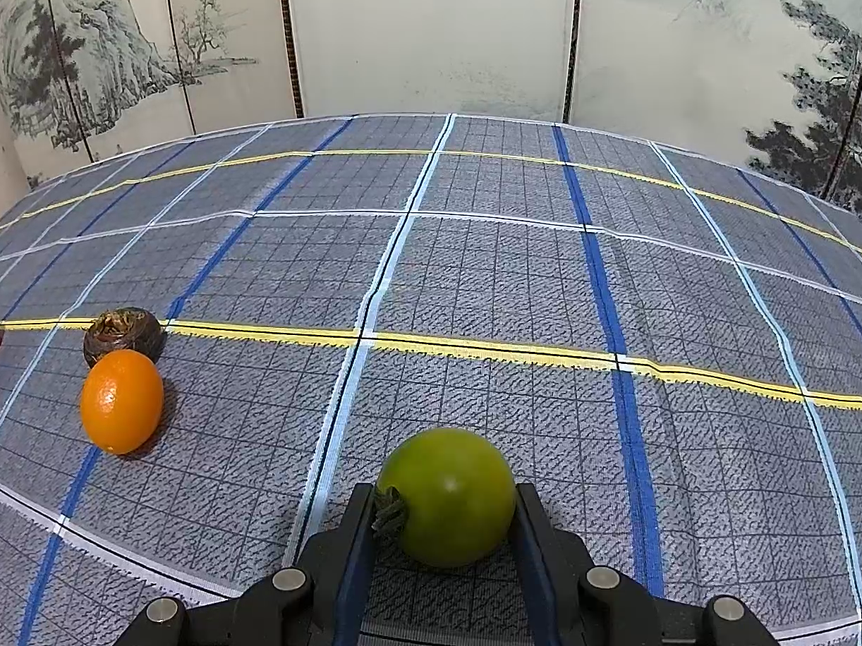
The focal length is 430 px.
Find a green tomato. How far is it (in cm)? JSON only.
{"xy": [452, 496], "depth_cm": 9.8}
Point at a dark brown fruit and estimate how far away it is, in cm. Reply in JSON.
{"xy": [124, 333], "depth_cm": 15.1}
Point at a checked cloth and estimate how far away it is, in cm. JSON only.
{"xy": [516, 273], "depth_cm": 20.2}
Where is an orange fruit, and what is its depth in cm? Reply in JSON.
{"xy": [122, 400], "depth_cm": 12.3}
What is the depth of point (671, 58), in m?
0.465
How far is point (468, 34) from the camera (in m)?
0.539
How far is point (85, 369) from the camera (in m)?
0.167
